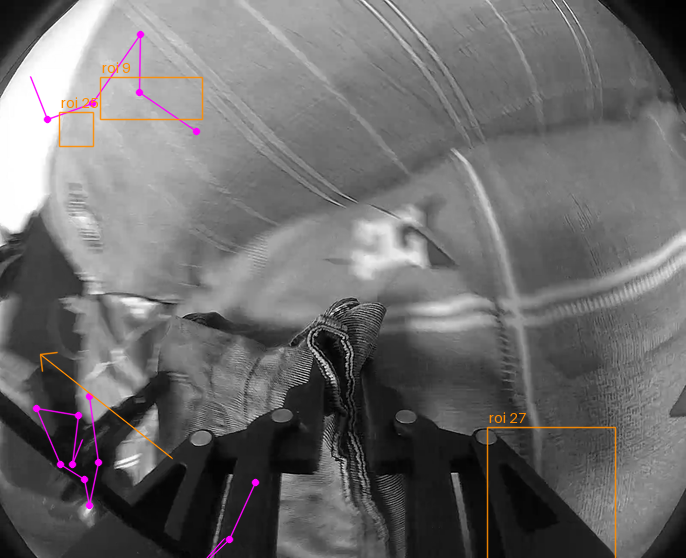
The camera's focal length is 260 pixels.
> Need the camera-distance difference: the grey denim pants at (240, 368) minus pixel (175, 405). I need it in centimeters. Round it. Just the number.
-3
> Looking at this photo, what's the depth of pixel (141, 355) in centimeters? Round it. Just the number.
41
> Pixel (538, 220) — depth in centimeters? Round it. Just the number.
12
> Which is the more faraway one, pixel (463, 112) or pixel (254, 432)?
pixel (463, 112)
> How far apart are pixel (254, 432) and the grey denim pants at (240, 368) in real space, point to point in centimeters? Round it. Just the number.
8
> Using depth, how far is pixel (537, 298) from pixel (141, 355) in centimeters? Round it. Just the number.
59
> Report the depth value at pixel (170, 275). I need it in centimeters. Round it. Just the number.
39
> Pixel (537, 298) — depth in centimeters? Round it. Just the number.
11
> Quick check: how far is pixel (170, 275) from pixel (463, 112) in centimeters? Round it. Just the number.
47
